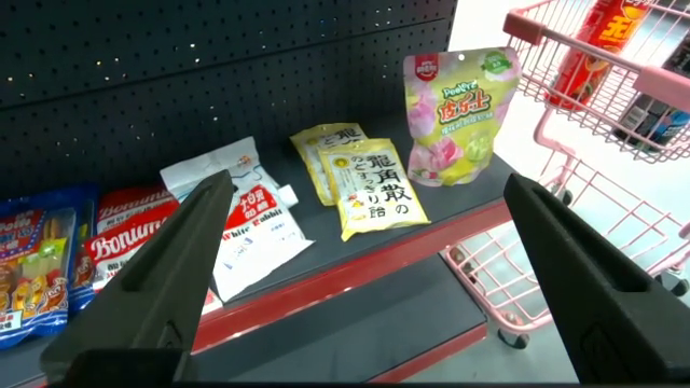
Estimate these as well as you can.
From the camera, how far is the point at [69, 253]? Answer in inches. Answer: 18 in.
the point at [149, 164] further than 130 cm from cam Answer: No.
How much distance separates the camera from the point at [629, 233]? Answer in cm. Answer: 122 cm.
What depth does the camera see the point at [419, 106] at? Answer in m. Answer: 0.49 m.
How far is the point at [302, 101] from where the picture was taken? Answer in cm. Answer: 62 cm.
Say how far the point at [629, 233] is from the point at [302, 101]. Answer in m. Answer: 1.25 m.
